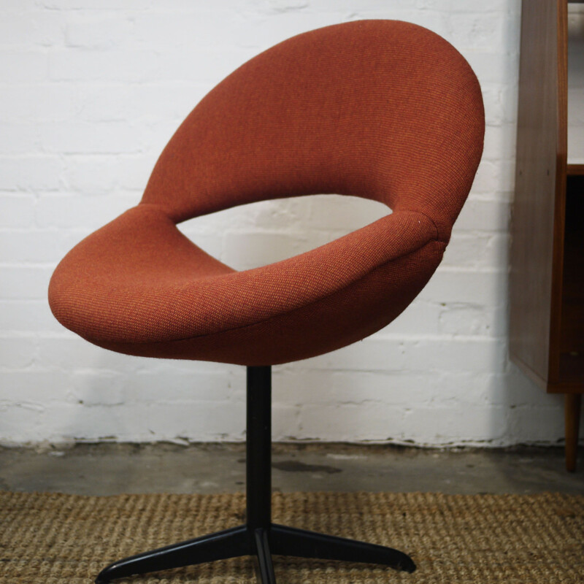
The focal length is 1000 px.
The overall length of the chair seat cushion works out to 1.6 ft.
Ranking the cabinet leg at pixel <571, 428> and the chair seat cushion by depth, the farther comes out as the cabinet leg.
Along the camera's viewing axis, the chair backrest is 5.3 ft out.
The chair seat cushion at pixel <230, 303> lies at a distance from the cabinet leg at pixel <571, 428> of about 3.3 ft.
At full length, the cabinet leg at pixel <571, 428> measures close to 0.5 ft.
